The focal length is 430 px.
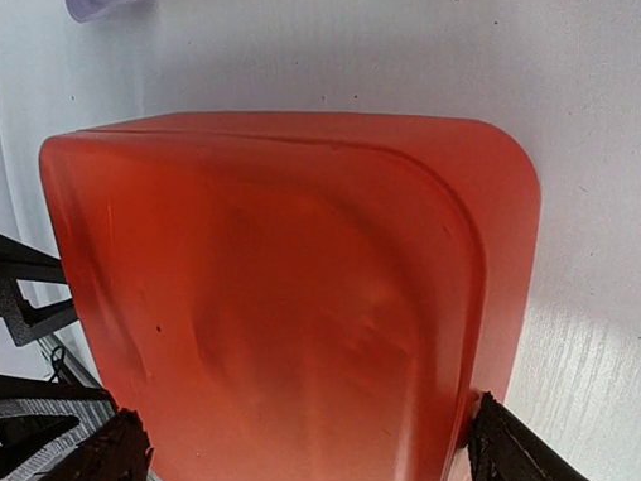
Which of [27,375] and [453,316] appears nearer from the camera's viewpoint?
[453,316]

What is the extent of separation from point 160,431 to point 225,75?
15.1 cm

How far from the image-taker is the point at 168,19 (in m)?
0.176

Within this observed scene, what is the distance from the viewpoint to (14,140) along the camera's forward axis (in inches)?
16.65

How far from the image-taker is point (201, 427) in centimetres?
13.6

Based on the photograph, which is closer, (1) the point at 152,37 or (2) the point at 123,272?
(2) the point at 123,272

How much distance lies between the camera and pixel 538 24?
90 millimetres

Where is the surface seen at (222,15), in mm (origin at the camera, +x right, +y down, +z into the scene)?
(-39, -90, 155)

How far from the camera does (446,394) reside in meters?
0.075

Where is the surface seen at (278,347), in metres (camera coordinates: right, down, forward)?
(-0.009, 0.024, 0.094)

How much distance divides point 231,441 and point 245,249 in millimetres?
73

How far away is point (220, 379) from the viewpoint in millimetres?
115

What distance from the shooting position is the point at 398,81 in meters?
0.121

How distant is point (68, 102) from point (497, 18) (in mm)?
301

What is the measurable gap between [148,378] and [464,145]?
0.134m

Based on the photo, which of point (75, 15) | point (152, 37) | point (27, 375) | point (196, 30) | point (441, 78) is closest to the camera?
point (441, 78)

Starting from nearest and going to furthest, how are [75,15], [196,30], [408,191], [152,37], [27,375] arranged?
[408,191]
[196,30]
[152,37]
[75,15]
[27,375]

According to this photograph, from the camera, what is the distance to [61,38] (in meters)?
0.259

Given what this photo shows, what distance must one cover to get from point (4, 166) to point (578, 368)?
68.3 centimetres

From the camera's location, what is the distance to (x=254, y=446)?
0.118 m

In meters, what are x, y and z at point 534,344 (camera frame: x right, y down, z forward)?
(0.066, 0.032, 0.120)

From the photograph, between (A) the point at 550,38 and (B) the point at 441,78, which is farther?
(B) the point at 441,78

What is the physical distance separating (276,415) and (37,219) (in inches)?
18.30
